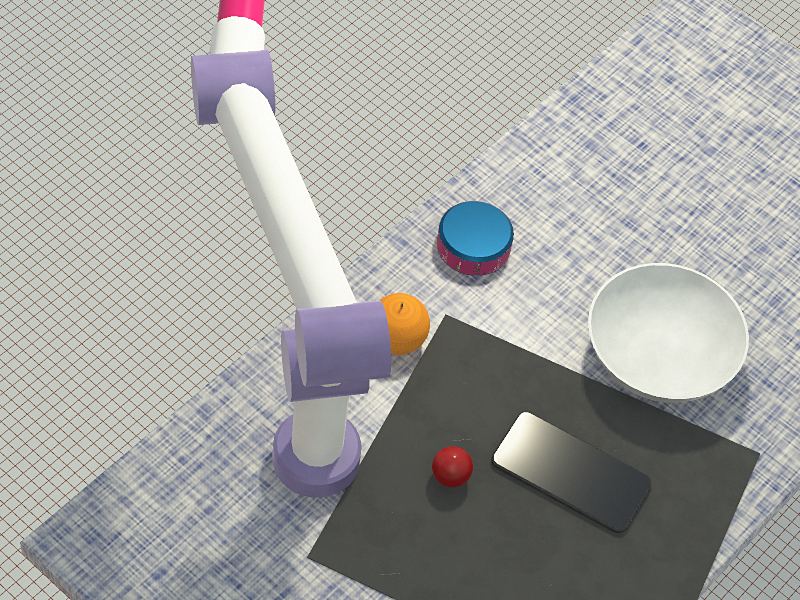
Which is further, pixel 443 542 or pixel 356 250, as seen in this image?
pixel 356 250

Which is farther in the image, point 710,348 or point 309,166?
point 309,166

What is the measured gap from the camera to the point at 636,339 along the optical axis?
7.112ft

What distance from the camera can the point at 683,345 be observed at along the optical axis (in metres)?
2.17

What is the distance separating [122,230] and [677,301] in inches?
43.26

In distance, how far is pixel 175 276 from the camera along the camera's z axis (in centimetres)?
295.0

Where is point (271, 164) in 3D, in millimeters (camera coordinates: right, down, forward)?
(-121, -128, 1846)

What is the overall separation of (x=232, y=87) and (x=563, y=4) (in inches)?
59.55

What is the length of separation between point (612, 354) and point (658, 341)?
2.35 inches

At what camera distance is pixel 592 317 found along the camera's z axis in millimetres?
2122

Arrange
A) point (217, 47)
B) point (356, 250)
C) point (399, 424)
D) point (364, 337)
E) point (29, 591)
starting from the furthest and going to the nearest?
point (356, 250), point (29, 591), point (399, 424), point (217, 47), point (364, 337)

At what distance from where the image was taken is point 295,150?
10.179 ft

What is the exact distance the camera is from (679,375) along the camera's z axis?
7.039 ft

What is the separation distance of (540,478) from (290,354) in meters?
0.35

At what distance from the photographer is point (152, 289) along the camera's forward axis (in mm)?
2934

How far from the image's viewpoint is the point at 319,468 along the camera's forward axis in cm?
200.8

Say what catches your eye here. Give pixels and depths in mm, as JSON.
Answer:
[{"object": "phone", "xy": [571, 472], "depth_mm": 2060}, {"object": "ball", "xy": [452, 466], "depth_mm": 2015}]

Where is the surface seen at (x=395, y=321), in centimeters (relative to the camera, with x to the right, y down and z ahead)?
(-0.5, 2.3, 209.0)
